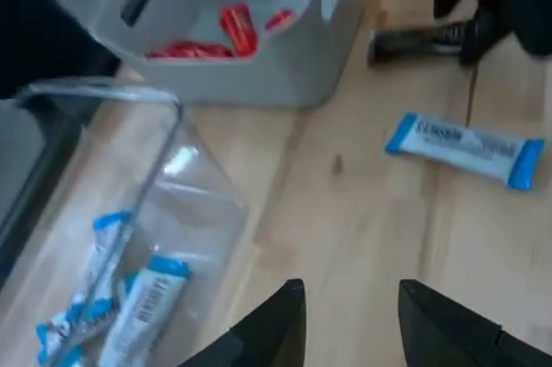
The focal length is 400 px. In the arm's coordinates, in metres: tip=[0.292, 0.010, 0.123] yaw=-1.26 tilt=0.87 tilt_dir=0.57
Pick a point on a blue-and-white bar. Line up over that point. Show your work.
Blue-and-white bar: pixel (465, 148)
Spot straight below the gripper: (404, 365)
Offset right in the image ~ 0.052 m
Offset up in the image ~ 0.124 m
Image right, in the arm's axes = (cos(yaw), sin(yaw)) = (cos(-1.26), sin(-1.26)) = (0.306, -0.952)
Image up, in the arm's axes = (-sin(yaw), cos(yaw)) = (0.952, 0.306)
Move = offset right * image right + offset up * image up = 0.052 * (0.306, -0.952) + 0.124 * (0.952, 0.306) = (0.134, -0.012) m
New position = tip + move = (0.292, 0.010) + (0.134, -0.012) = (0.426, -0.002) m
Distance to move = sqrt(0.134**2 + (-0.012)**2) = 0.135 m
Already lined up (within 0.02 m)? 0.135 >= 0.02, so no
